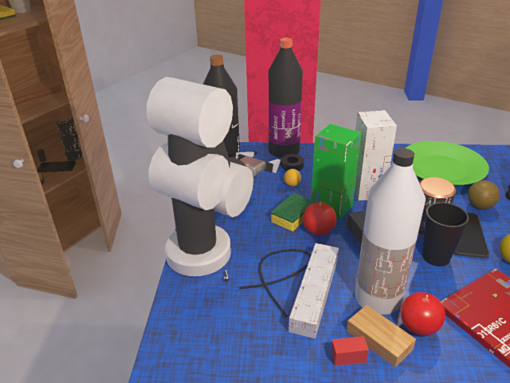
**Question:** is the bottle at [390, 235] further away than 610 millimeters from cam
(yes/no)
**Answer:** yes

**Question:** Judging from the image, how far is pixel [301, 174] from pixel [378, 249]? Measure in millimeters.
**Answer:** Close to 493 millimeters.

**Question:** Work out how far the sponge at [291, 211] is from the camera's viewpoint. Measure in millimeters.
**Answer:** 1085 millimeters, roughly.

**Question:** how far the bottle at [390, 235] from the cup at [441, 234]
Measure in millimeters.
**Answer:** roughly 202 millimeters

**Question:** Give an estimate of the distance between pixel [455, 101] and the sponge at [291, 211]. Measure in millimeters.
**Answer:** About 2687 millimeters, straight-line.

